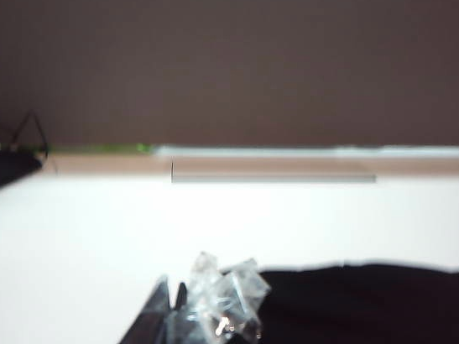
Is the black cloth located at x=367, y=304 left or right of the robot hand?
right
What distance along the pointing axis separates the jaws from the black cloth located at x=367, y=304?
187 mm
